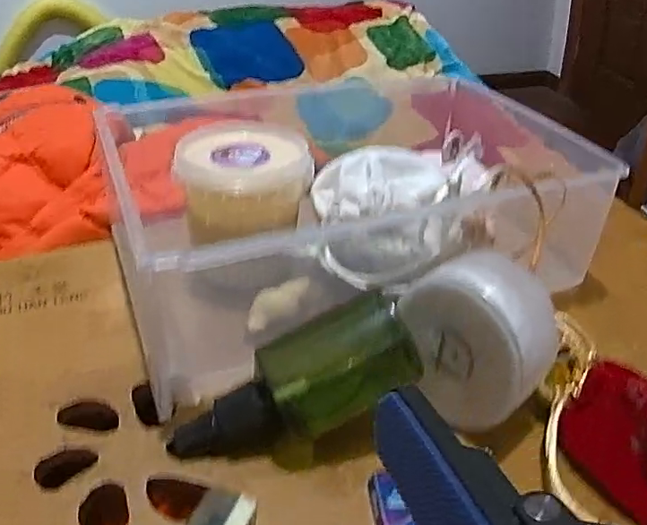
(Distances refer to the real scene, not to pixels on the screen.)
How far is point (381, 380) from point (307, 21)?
31.74 inches

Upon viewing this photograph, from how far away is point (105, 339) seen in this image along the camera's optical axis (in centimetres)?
24.1

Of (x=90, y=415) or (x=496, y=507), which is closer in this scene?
(x=496, y=507)

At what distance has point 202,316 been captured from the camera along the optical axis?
0.610 ft

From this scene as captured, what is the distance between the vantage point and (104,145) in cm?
23.4

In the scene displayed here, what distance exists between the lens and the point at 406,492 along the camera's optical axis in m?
0.101

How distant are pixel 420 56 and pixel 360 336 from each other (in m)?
0.733

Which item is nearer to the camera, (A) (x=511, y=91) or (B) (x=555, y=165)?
(B) (x=555, y=165)

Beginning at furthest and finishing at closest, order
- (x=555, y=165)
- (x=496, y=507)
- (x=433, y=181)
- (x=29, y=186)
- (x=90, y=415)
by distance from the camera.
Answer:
(x=29, y=186) → (x=555, y=165) → (x=433, y=181) → (x=90, y=415) → (x=496, y=507)

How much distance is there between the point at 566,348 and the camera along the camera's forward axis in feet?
0.760

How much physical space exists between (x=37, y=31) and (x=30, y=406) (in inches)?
61.59

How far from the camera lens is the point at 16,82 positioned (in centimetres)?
77.8

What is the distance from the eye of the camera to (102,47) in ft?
2.823

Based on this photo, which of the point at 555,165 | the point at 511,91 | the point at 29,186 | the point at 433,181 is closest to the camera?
the point at 433,181

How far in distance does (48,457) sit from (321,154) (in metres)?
0.248

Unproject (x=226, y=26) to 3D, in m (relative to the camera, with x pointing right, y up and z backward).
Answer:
(-0.147, 0.395, -0.853)

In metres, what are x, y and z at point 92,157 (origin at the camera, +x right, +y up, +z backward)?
(-0.169, 0.079, -0.377)

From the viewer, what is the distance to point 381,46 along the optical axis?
2.716 feet

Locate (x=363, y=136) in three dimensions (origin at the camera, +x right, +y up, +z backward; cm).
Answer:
(2.9, 8.3, -36.3)

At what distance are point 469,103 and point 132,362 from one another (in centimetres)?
28.0

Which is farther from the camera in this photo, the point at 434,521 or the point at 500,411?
the point at 500,411

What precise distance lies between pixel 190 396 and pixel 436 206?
0.401 ft

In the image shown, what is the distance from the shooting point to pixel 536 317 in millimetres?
187
